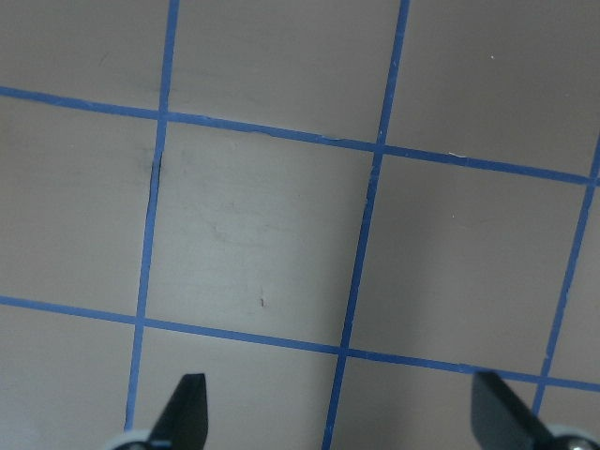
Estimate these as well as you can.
- viewer distance to the spot at pixel (86, 105): 0.473 metres
- viewer distance to the spot at pixel (96, 287): 0.502 metres
- viewer distance to the spot at pixel (251, 131): 0.477 metres
